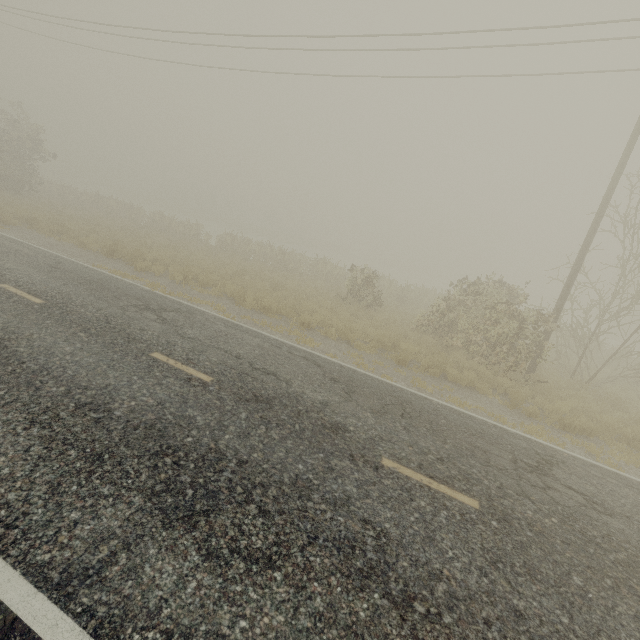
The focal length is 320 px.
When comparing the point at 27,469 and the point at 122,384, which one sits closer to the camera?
the point at 27,469

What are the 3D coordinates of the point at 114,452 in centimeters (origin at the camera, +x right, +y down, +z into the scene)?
(-263, 170, 410)

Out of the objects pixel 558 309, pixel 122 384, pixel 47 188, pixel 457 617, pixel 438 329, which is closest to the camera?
pixel 457 617

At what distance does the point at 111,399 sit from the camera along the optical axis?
501cm

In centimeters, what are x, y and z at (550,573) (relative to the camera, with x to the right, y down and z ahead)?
(285, 314, 396)

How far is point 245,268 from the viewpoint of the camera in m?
19.8

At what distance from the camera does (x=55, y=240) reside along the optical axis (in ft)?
49.7

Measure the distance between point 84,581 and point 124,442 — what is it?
172 cm

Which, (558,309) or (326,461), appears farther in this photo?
(558,309)

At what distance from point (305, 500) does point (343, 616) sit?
1264 millimetres

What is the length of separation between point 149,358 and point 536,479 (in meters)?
7.72

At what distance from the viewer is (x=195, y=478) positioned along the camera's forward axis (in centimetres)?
402

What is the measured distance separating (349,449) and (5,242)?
14796mm

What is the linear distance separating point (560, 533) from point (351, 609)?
3592 mm

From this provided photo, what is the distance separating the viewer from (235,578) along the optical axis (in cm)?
308

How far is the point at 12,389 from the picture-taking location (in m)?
4.71

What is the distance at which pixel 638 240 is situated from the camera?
11.1 metres

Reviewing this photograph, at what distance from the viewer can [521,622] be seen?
3.32 metres

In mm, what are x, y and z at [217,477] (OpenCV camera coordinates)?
(-1318, 2025, 4113)

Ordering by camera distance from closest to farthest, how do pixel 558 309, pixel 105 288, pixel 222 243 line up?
pixel 105 288, pixel 558 309, pixel 222 243

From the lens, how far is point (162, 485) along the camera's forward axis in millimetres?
3824

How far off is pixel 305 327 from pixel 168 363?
19.6 feet

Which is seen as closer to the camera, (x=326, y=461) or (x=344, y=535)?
(x=344, y=535)
